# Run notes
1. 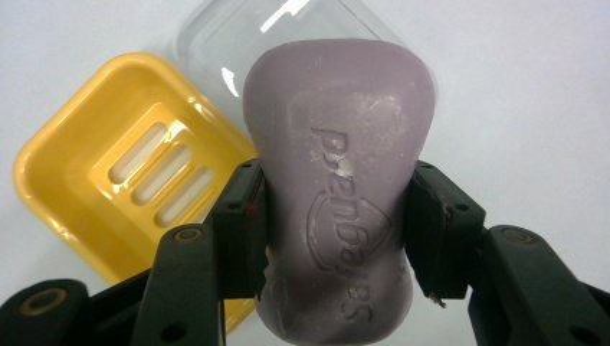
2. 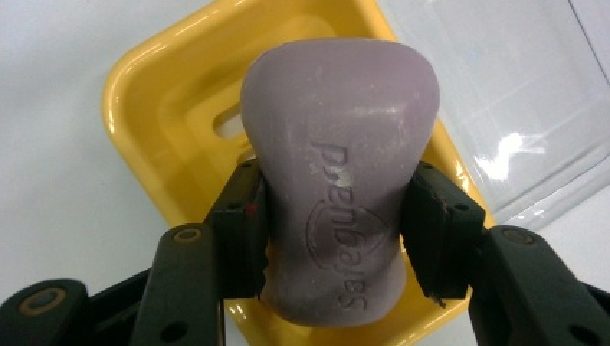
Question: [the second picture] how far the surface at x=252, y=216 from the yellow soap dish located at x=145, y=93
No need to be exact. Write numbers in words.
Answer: Fifty-nine millimetres

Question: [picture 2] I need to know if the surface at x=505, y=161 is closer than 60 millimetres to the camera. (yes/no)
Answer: No

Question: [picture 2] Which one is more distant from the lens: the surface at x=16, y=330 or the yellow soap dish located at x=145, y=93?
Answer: The yellow soap dish located at x=145, y=93

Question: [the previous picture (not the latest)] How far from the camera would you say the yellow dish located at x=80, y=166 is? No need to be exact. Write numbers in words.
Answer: One hundred sixty-four millimetres

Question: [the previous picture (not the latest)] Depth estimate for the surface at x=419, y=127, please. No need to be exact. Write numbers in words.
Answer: Seventy-six millimetres

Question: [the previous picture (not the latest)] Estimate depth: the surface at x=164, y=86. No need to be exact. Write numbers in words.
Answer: One hundred fifty-two millimetres

